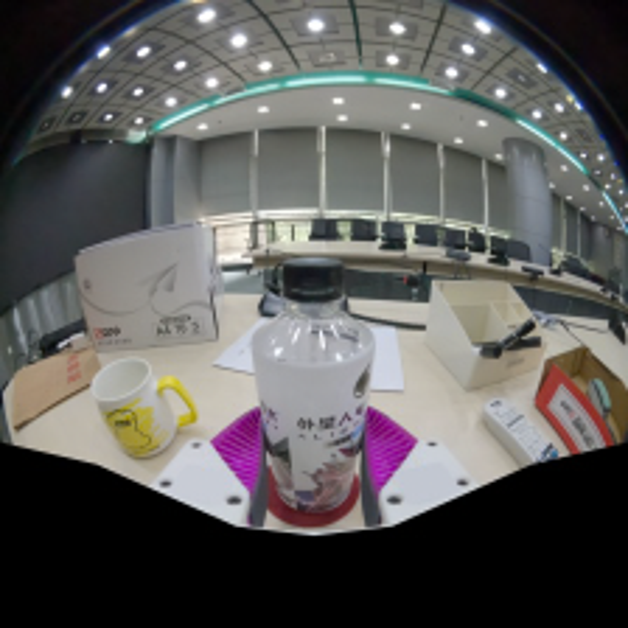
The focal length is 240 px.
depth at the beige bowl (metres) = no beige bowl visible
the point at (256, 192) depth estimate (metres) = 4.50
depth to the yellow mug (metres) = 0.17
